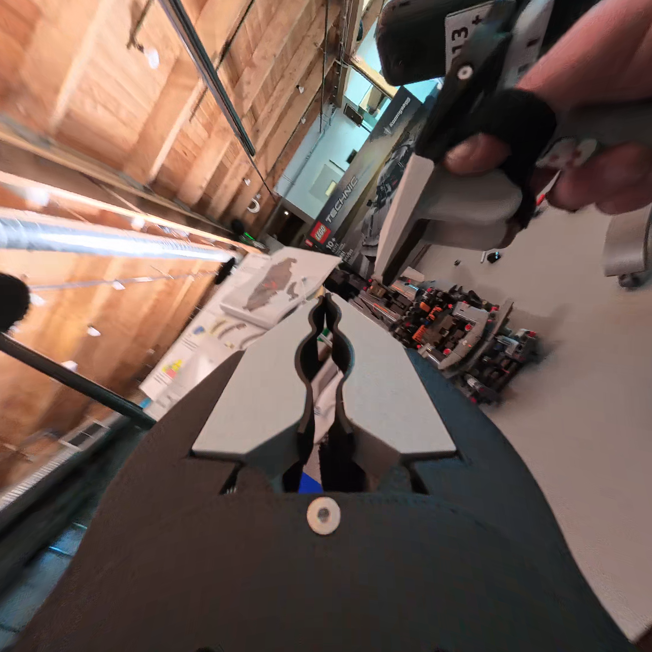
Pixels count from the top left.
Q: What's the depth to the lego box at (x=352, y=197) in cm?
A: around 64.9 centimeters
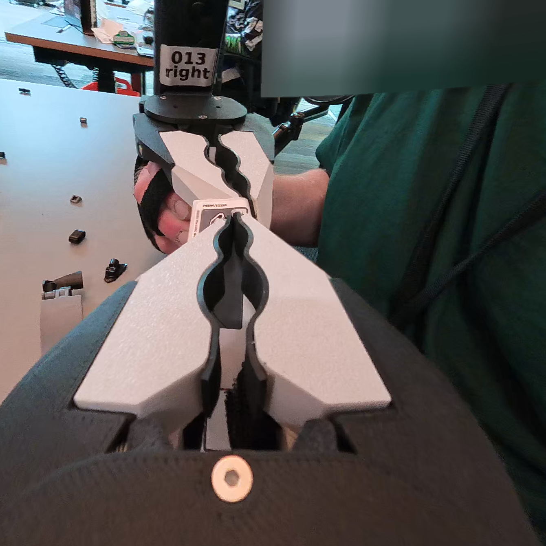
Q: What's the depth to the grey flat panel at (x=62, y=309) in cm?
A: around 19.7 centimeters
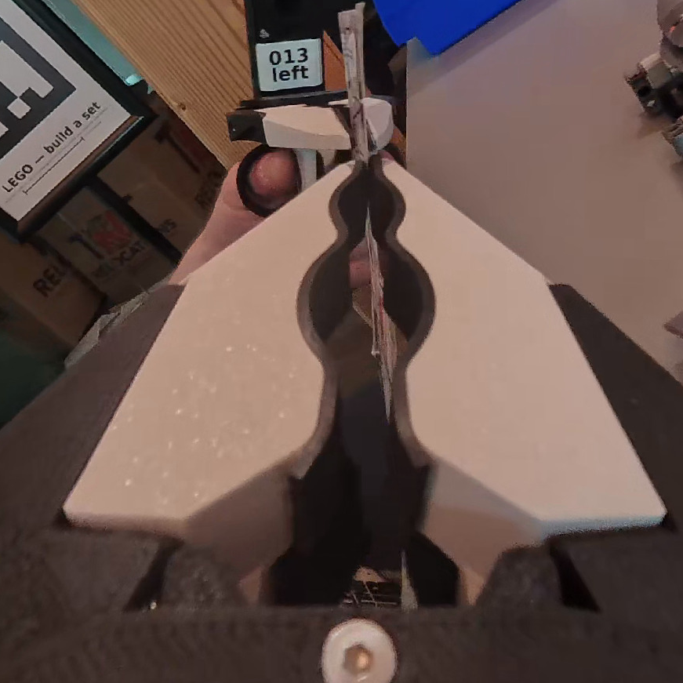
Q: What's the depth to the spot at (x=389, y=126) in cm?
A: around 27.4 centimeters
